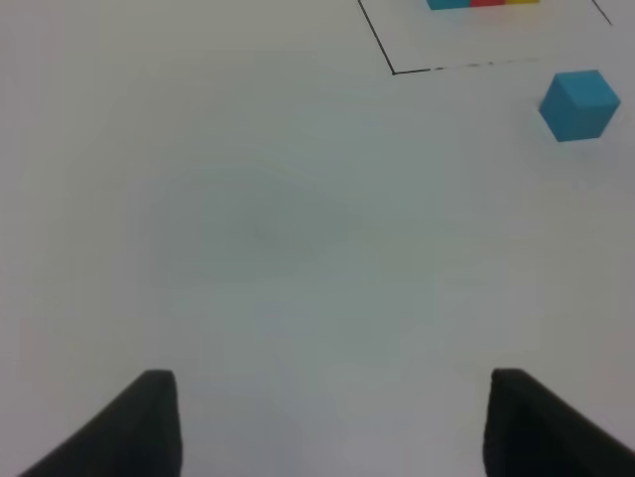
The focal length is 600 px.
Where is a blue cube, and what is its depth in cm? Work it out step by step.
Position in the image: (579, 104)
Opposite edges: (576, 72), (582, 139)
Span in pixels = sqrt((582 - 576)**2 + (139 - 72)**2) = 67 px
True span ~ 5.6 cm
Distance from the camera = focal length * true span / span in pixels = 600 * 5.6 / 67 = 50.1 cm
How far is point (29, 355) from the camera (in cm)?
36.8
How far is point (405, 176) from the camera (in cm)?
48.0
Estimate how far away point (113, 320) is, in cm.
38.6
